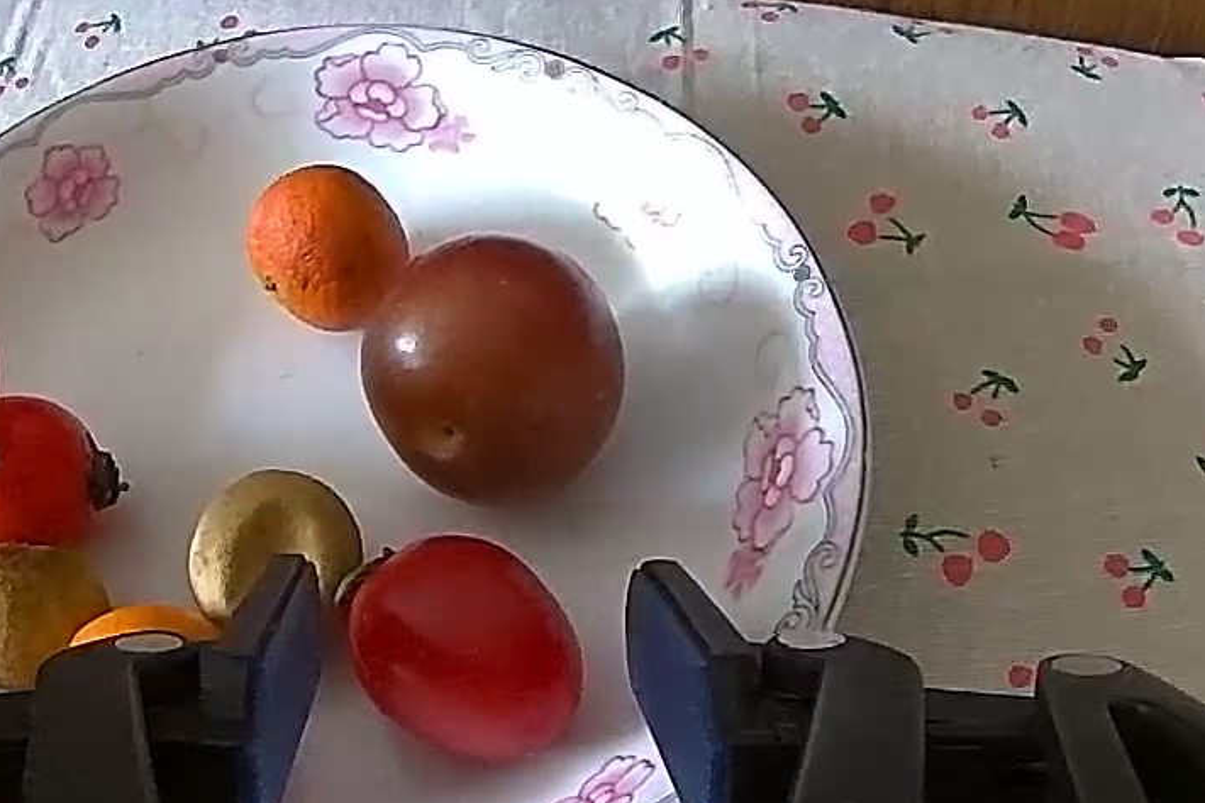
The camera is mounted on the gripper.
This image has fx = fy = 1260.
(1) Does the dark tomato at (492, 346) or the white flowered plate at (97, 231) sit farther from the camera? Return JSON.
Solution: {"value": "white flowered plate"}
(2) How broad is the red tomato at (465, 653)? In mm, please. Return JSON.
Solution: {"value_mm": 29}
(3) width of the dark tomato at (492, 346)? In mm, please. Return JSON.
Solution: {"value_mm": 40}
